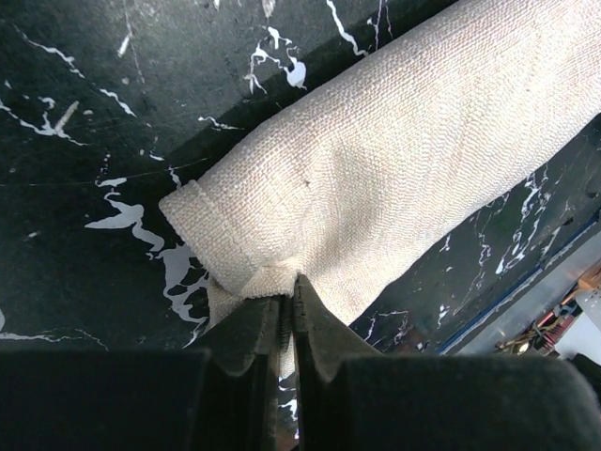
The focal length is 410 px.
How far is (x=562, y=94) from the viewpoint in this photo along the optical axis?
136mm

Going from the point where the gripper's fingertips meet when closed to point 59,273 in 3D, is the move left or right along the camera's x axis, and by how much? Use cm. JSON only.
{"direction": "left", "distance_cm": 5.5}

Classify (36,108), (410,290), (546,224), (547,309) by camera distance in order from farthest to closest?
1. (547,309)
2. (546,224)
3. (410,290)
4. (36,108)

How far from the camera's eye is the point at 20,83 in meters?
0.07

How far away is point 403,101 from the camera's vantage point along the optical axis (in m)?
0.10

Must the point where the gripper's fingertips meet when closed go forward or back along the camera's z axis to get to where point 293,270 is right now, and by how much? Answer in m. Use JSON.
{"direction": "back", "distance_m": 0.034}

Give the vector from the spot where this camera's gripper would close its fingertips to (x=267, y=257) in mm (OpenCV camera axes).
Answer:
(-3, -11, -46)

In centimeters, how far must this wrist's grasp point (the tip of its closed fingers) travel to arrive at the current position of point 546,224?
27.8

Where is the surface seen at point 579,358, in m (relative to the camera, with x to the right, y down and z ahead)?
(1.402, 0.667, 2.036)

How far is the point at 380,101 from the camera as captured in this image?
0.10 meters

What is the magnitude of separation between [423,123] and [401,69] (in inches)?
0.62

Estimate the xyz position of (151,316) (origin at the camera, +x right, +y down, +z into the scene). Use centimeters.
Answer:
(-4.7, 2.9, 12.8)

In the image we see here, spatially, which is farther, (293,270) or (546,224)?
(546,224)

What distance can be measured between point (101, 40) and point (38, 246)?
0.05 meters

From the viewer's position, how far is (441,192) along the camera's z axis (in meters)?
0.13

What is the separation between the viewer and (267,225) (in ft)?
0.32

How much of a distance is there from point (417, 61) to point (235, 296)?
0.08m

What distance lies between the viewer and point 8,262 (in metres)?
0.09

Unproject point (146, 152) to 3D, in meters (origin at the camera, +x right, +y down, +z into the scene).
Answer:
(-0.036, -0.017, 0.093)

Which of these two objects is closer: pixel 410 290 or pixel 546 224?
pixel 410 290

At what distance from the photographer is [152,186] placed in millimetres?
99

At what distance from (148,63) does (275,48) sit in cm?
3.0

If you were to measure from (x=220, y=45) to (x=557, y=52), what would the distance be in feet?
0.34

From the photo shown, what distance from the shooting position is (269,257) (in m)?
0.10

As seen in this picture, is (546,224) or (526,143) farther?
(546,224)

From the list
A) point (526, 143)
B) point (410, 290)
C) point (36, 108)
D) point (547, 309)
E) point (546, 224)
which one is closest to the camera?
point (36, 108)

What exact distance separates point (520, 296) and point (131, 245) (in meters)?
0.46
